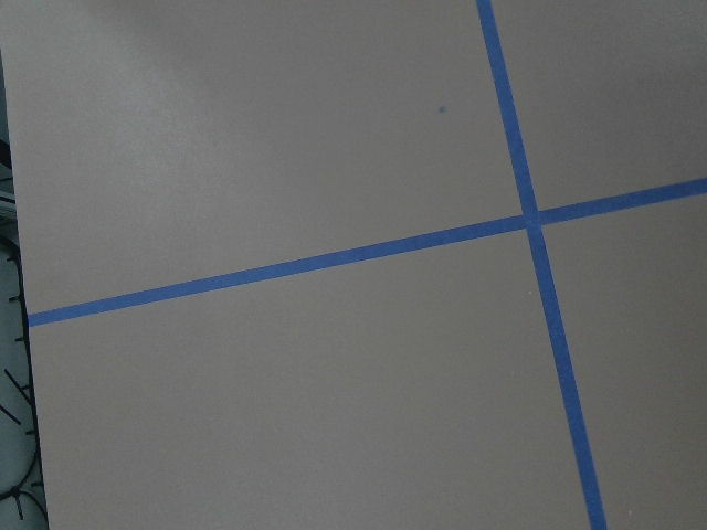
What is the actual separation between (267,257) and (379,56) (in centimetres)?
17.0

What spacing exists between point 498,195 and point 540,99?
73mm

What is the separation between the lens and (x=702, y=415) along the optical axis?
32.3 cm

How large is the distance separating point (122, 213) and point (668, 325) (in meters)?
0.40

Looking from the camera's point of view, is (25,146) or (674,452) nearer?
(674,452)

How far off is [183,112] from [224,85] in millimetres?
39

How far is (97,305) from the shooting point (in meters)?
0.41

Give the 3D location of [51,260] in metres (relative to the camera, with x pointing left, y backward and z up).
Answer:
(0.246, -0.417, 0.006)

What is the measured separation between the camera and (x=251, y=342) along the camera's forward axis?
0.38 metres

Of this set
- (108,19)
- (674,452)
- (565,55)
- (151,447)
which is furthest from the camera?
(108,19)

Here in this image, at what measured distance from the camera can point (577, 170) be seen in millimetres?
348

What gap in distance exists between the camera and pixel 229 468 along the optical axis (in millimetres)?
377

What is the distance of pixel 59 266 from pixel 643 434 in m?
0.45

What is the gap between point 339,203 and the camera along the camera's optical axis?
37.6 cm

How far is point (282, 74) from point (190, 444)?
288 mm

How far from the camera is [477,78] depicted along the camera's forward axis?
36.4 centimetres

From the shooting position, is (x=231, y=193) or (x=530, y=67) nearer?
(x=530, y=67)

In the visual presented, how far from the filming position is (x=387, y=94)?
0.38 m

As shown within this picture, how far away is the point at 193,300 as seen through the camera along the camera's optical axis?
1.284 ft

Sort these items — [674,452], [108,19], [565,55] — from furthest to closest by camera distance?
[108,19] > [565,55] > [674,452]

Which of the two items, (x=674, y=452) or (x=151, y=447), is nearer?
(x=674, y=452)

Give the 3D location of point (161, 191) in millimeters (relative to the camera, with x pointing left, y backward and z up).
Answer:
(151, -403, 59)

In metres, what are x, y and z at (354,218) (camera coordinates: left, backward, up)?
(0.000, -0.373, 0.036)
